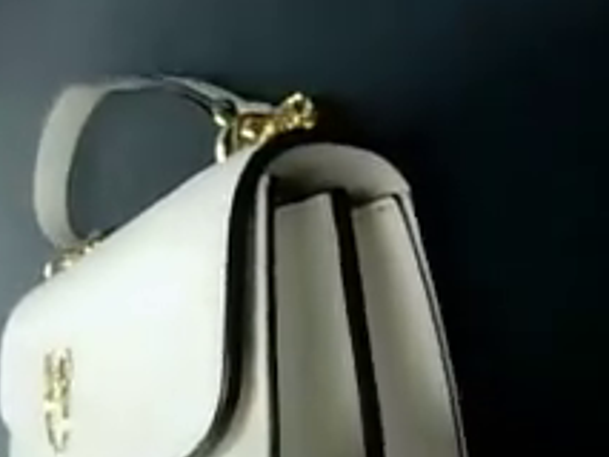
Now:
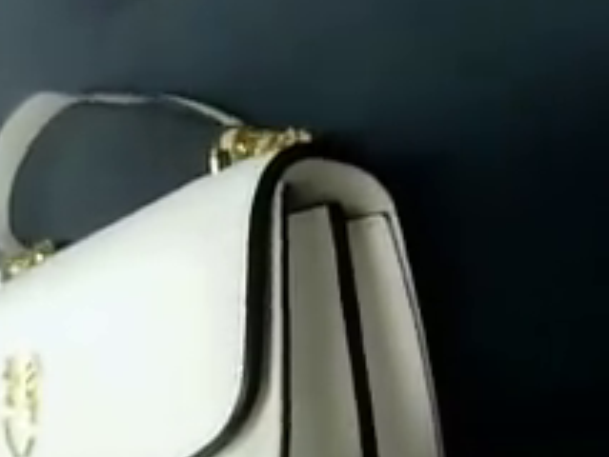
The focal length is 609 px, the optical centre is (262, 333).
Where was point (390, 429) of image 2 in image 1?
moved
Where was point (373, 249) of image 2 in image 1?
moved
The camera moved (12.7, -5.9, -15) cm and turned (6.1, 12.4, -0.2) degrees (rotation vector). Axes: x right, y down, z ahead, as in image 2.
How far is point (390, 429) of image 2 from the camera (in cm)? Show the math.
Same point in image 1: it moved, so can't triangulate
Depth ≈ 13.8 cm
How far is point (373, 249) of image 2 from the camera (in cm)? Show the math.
Same point in image 1: it moved, so can't triangulate
Depth ≈ 14.6 cm
